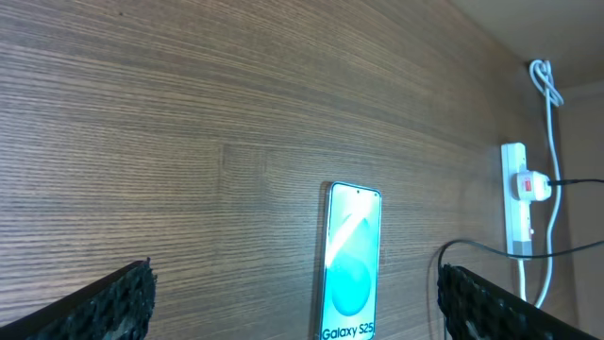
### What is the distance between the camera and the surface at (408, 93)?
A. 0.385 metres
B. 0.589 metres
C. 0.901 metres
A. 0.385 metres

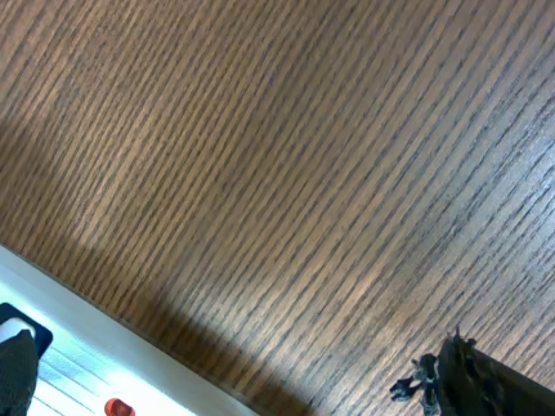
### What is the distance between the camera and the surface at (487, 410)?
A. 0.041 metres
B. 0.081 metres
B. 0.081 metres

